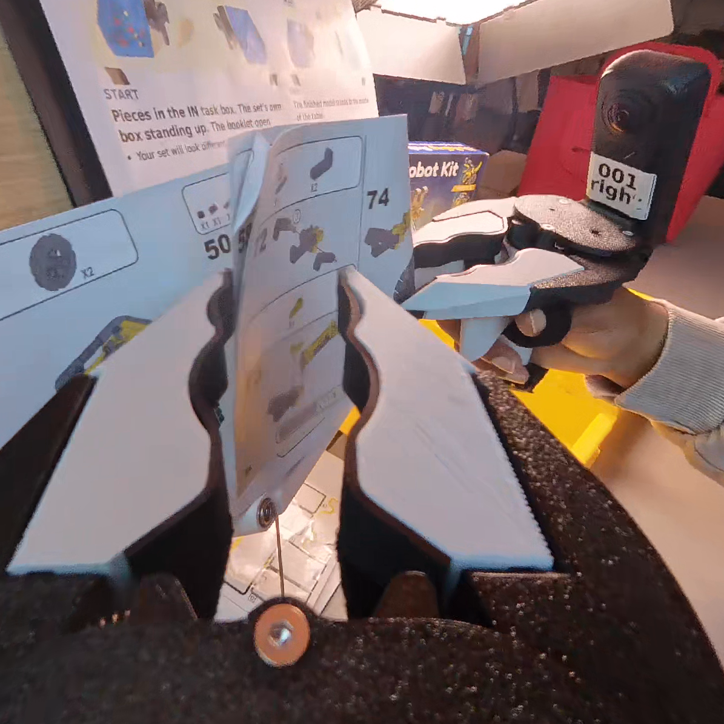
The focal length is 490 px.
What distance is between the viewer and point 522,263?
0.257 m

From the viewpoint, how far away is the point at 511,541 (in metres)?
0.071

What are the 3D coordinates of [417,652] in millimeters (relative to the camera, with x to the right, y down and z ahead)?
(5, 30, 55)

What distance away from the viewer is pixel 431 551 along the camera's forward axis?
0.069 metres

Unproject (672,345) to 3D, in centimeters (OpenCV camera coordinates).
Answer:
(18.3, -1.3, 32.4)

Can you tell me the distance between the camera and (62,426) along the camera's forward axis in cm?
7.7

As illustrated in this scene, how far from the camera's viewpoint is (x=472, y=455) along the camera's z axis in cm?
8.3

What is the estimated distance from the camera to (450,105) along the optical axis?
70.3 centimetres

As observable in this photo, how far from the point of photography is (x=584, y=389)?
532mm

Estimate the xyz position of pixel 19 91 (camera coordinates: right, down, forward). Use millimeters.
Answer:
(-99, -79, 123)

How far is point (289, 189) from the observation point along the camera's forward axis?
0.146 meters

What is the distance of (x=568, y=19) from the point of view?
541 mm
